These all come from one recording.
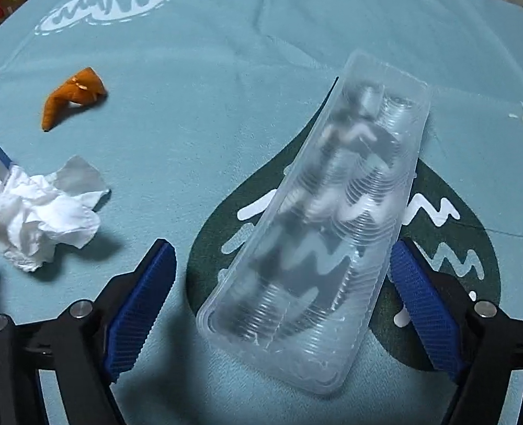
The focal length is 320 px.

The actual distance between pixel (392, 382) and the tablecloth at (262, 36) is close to 236 millimeters.
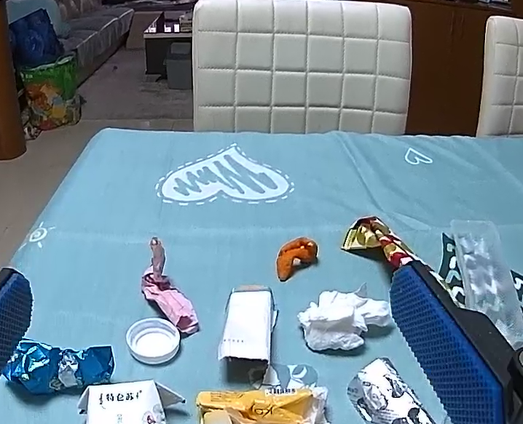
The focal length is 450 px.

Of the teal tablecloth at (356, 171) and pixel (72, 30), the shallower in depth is the teal tablecloth at (356, 171).
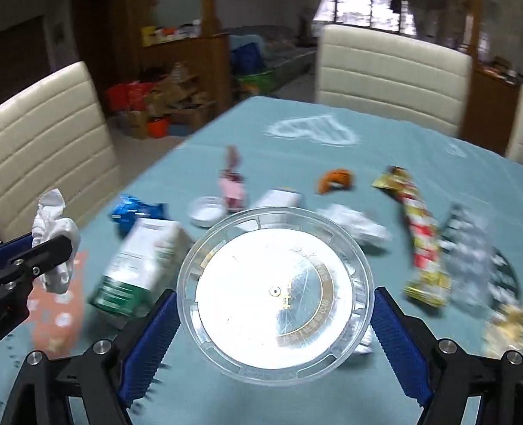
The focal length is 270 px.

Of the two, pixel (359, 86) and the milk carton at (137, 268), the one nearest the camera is the milk carton at (137, 268).
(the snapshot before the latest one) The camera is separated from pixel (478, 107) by 2108 millimeters.
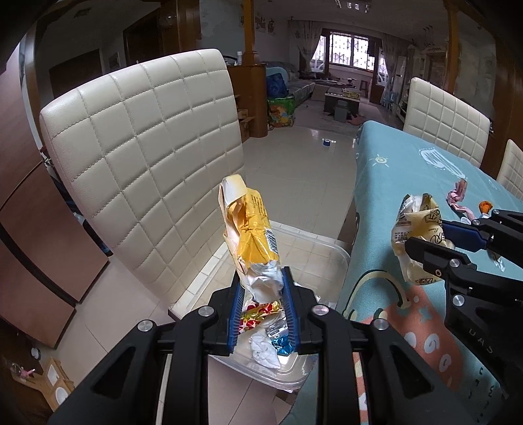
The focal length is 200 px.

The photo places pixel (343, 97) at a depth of 2514 millimeters.
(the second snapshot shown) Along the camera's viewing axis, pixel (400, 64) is 751 millimeters out.
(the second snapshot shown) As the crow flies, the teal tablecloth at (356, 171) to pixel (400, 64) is 286 millimeters.
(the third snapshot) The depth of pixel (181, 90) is 2051 millimeters.
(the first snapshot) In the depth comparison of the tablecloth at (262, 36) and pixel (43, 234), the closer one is pixel (43, 234).
